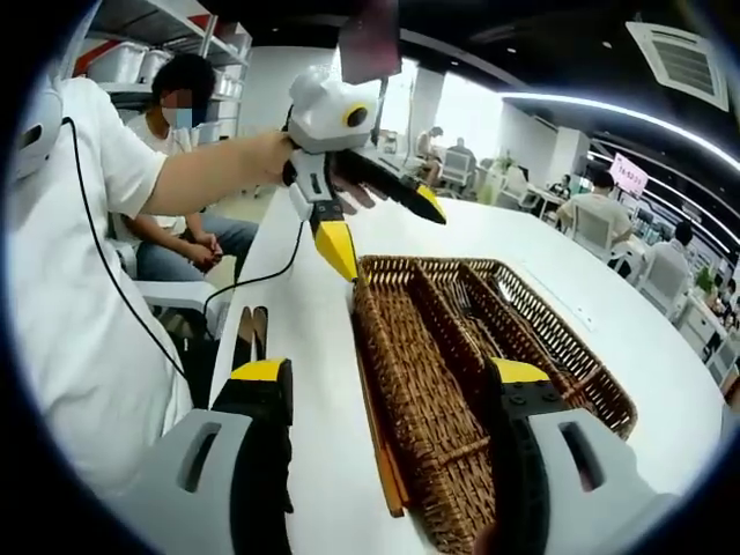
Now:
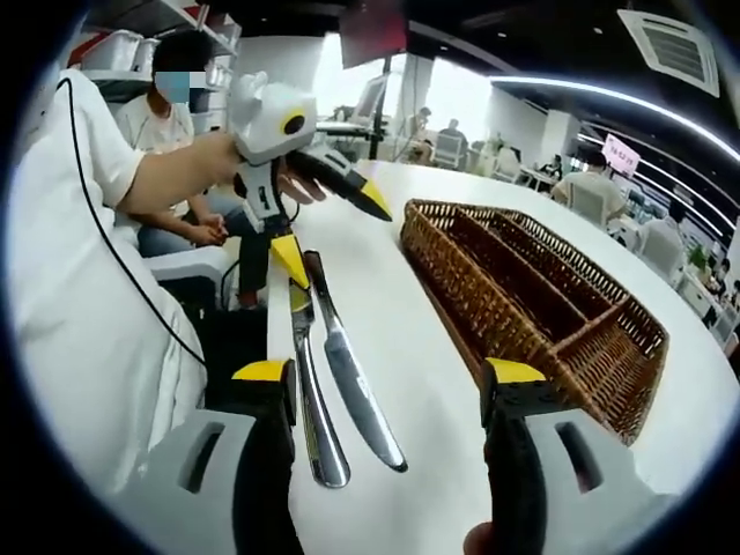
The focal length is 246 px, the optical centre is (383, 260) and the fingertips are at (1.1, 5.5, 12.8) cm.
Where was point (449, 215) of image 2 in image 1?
[408, 269]
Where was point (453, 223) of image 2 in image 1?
[413, 278]
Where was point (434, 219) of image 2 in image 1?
[391, 274]
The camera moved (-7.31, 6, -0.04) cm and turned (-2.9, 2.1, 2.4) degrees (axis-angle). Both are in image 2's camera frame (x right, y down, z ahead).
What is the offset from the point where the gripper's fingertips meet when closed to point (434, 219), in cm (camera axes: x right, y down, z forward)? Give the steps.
In image 1: (391, 274)
Lens distortion: small
Corrected for the turn = (391, 274) rotated by (2.9, -2.1, -2.4) degrees = (382, 261)
Shift in x = 382 − 434 = -52 px
Pixels from centre = 382 − 383 = -1 px
Depth = (focal length × move right − pixels from centre × move ahead) ÷ shift = (246 × (-7.31) − (-1) × (-0.04)) ÷ (-52) = (-1798.26 − 0.04) ÷ (-52) = -1798.3 ÷ (-52) = 34.6 cm
Right of the camera ≈ 7.3 cm
Down from the camera ≈ -6.0 cm
Offset = (right, down, depth) − fingertips = (7.3, -6.0, 34.6) − (1.1, 5.5, 12.8) = (6.2, -11.5, 21.8) cm
Between the fingers? no
